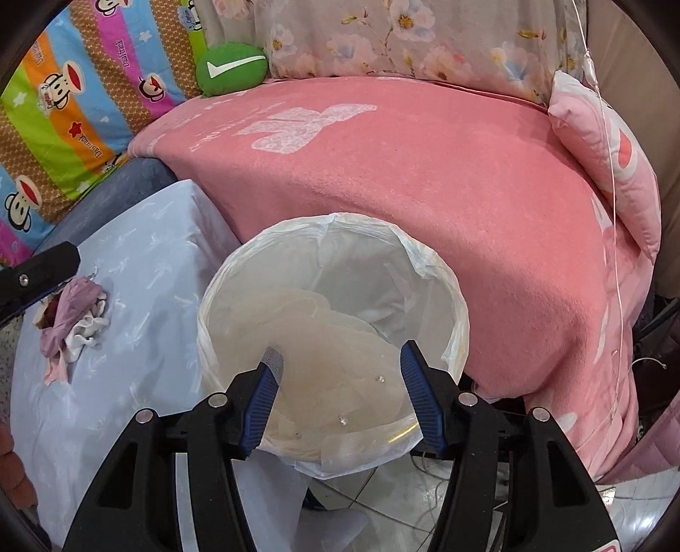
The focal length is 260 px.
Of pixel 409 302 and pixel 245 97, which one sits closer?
pixel 409 302

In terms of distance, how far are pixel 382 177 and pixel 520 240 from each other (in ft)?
0.580

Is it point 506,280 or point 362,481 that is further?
point 362,481

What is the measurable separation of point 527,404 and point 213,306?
17.37 inches

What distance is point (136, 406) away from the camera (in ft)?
0.615

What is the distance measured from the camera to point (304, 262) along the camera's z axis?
32.6cm

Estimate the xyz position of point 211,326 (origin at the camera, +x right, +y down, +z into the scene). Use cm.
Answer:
(-12.5, 4.0, 23.0)

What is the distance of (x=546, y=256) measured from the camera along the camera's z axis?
0.210 metres

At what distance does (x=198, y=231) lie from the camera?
1.183 feet

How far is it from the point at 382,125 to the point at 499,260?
1.059ft

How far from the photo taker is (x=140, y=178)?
1.999 feet

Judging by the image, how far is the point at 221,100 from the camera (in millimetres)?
761

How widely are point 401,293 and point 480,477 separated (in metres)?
0.278

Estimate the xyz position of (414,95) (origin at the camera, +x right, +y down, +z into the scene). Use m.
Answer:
(0.182, -0.476, 0.516)

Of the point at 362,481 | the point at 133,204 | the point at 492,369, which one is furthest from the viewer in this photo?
the point at 362,481

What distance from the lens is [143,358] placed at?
8.71 inches

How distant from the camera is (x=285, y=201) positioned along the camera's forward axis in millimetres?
369
